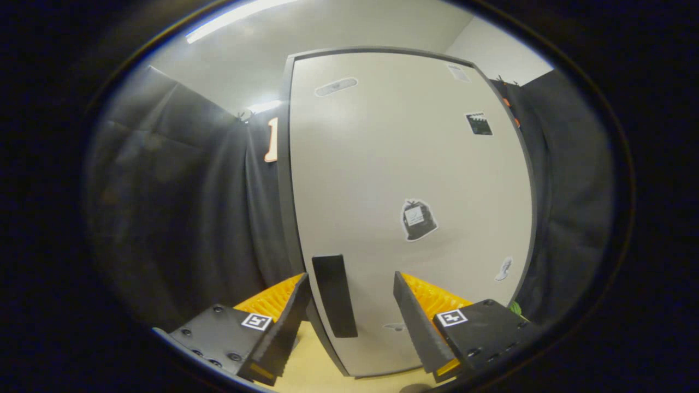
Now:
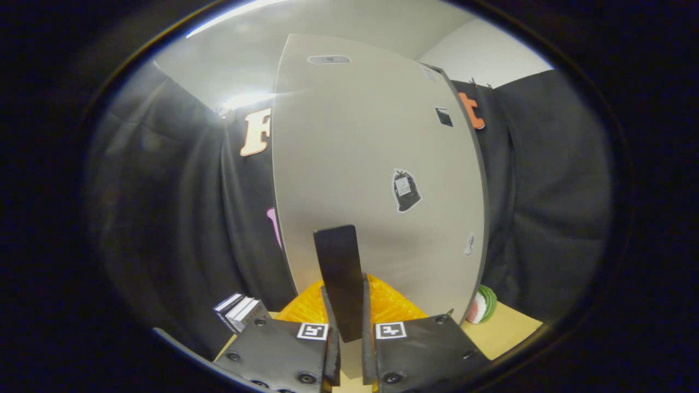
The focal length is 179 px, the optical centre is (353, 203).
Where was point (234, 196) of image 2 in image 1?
[259, 202]
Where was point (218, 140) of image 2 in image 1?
[241, 145]
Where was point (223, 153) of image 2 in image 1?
[247, 158]
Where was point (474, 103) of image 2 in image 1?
[507, 102]
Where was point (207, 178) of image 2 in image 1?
[231, 183]
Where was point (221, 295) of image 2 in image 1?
[242, 298]
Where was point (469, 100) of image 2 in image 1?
[499, 99]
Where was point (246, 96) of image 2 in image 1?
[268, 101]
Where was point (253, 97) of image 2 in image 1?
[273, 102]
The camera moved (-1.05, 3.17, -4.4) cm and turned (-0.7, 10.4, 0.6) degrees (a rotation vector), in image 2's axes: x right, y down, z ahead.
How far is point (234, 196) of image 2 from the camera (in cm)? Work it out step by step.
Same point in image 1: (259, 202)
Lens distortion: too large to triangulate
Depth ≈ 73.9 cm
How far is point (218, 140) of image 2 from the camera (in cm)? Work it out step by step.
Same point in image 1: (241, 145)
Lens distortion: too large to triangulate
Depth ≈ 76.1 cm
